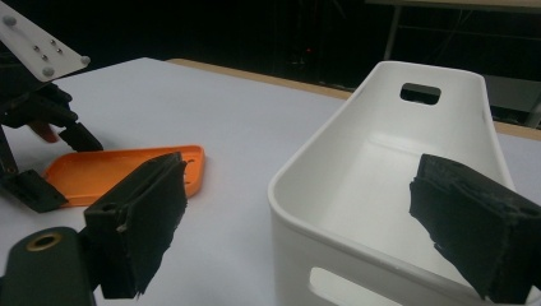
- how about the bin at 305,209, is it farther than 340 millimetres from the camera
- Nope
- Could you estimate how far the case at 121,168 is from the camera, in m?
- Approximately 0.288 metres
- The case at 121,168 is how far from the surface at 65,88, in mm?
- Approximately 310 millimetres
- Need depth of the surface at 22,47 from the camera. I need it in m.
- Approximately 0.195 metres
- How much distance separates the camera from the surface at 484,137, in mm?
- Approximately 183 millimetres
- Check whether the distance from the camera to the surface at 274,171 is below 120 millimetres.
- Nope
